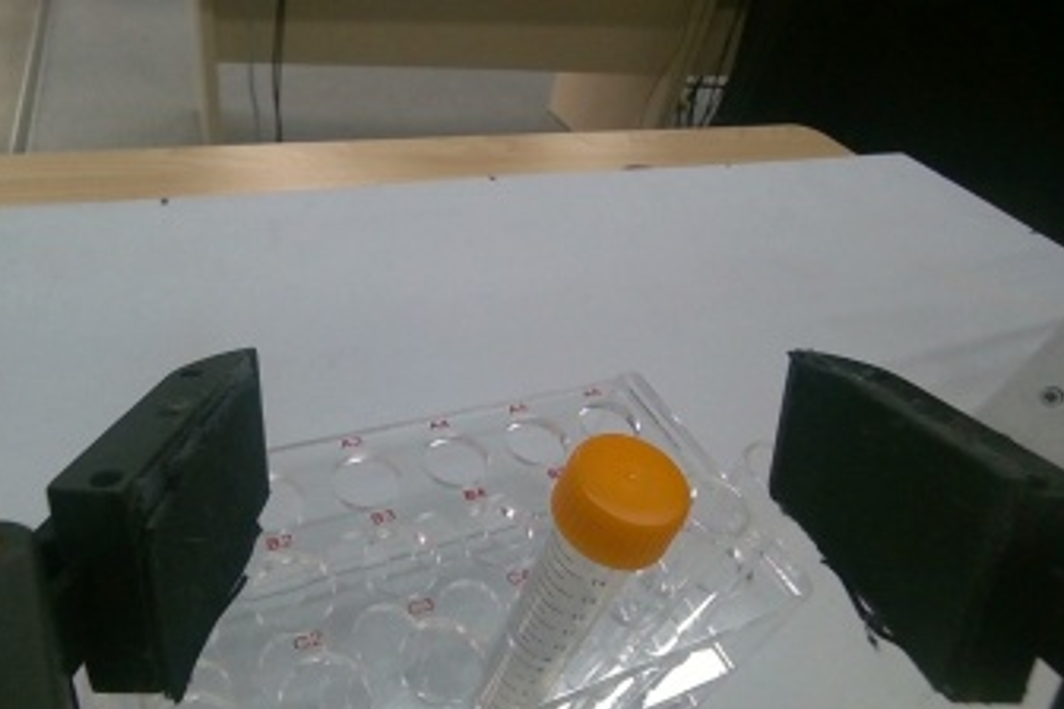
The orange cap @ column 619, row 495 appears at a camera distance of 110 mm.
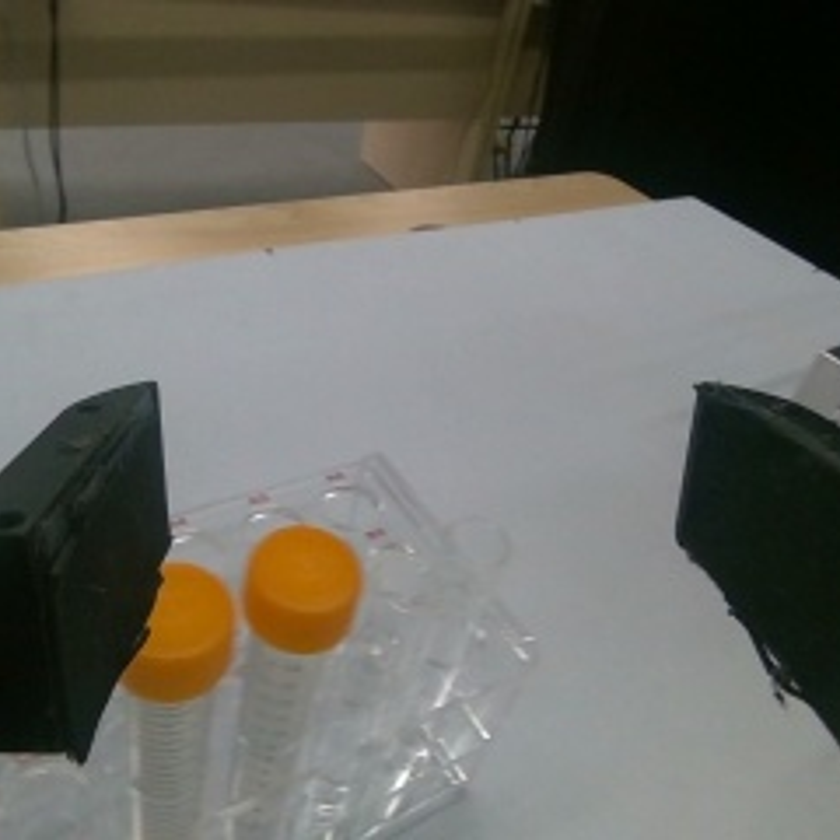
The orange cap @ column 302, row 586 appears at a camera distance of 131 mm.
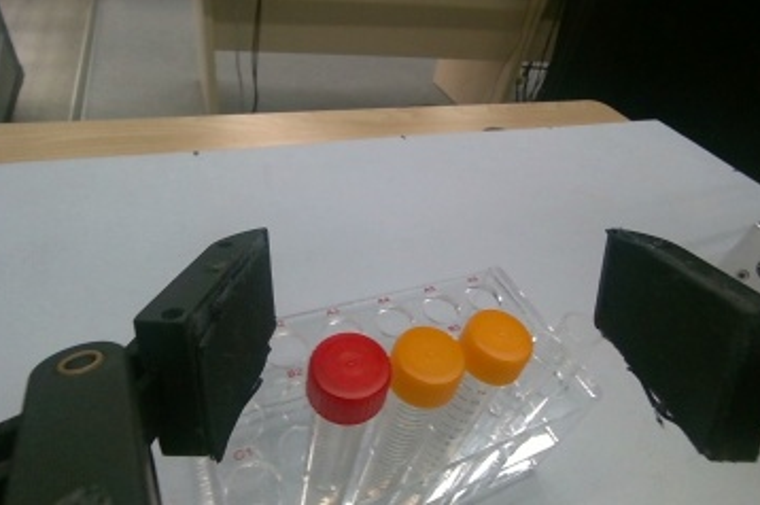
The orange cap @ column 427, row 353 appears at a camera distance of 127 mm.
